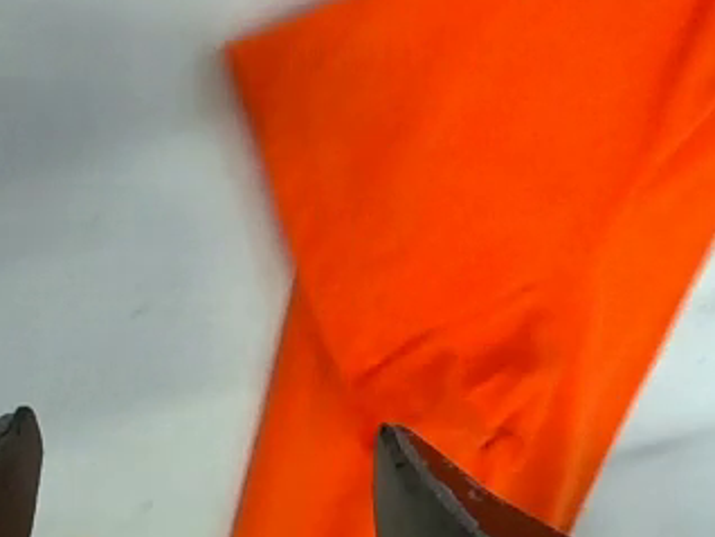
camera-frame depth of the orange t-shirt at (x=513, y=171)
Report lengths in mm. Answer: 277 mm.
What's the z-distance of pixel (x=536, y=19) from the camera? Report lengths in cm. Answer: 25.1 cm.
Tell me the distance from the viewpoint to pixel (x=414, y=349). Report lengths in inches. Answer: 11.0 in.
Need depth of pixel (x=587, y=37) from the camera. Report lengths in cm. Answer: 27.0 cm.
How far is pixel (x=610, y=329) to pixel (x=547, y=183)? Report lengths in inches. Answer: 3.6 in.
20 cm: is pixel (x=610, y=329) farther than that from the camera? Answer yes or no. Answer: Yes.
